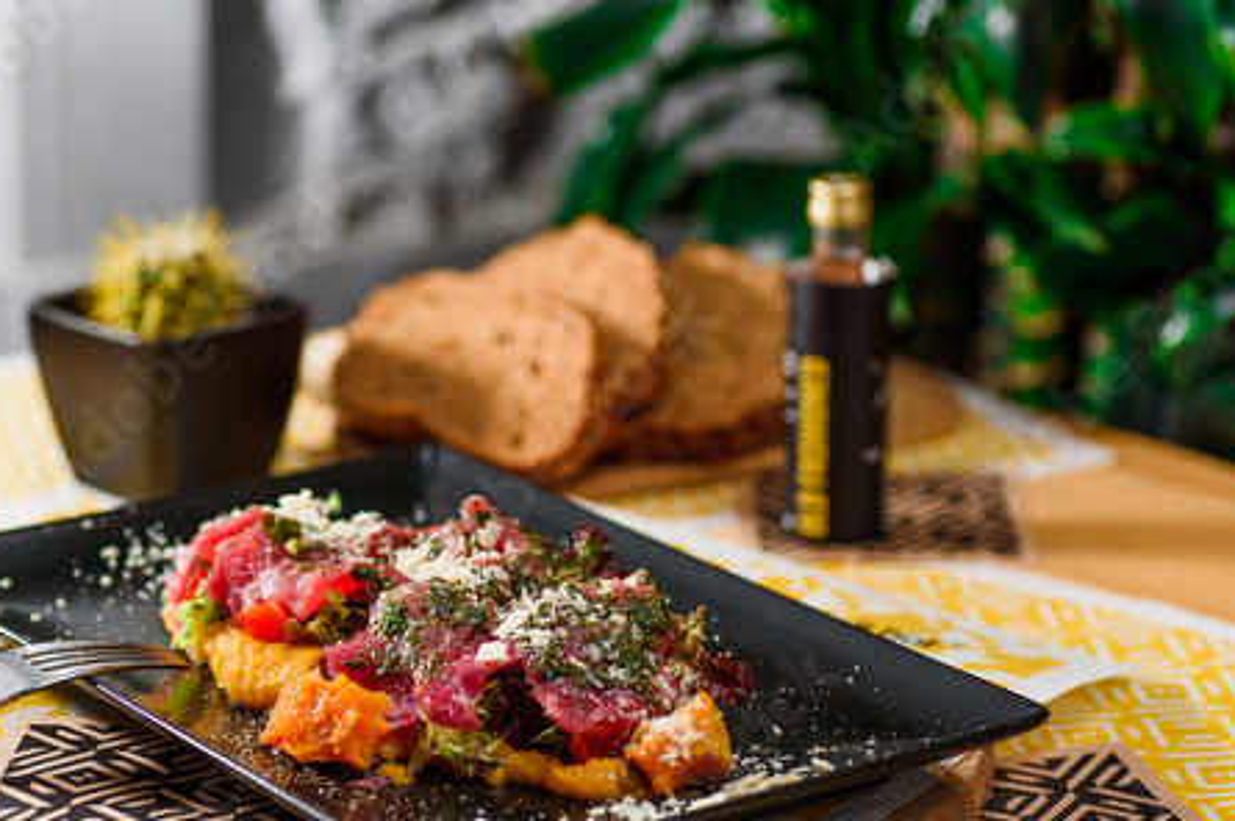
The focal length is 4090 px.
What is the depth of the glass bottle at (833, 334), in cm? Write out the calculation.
Edge pixels: (845, 174), (833, 543)
Real span ≈ 13.2 cm
Span in the image = √((845 − 833)² + (543 − 174)²) = 369 px
Distance = focal length × real span ÷ span in the image = 4090 × 13.2 ÷ 369 = 146.3 cm
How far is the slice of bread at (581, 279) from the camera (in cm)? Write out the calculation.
Edge pixels: (513, 245), (650, 399)
Real span ≈ 8.0 cm
Span in the image = √((650 − 513)² + (399 − 245)²) = 206 px
Distance = focal length × real span ÷ span in the image = 4090 × 8.0 ÷ 206 = 158.8 cm
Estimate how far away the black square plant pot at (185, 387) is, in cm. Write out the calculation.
Edge pixels: (28, 324), (307, 324)
Real span ≈ 10.2 cm
Span in the image = 307 − 28 = 279 px
Distance = focal length × real span ÷ span in the image = 4090 × 10.2 ÷ 279 = 149.5 cm
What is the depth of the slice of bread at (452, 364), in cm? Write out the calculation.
Edge pixels: (339, 355), (603, 434)
Real span ≈ 10.5 cm
Span in the image = √((603 − 339)² + (434 − 355)²) = 276 px
Distance = focal length × real span ÷ span in the image = 4090 × 10.5 ÷ 276 = 155.6 cm
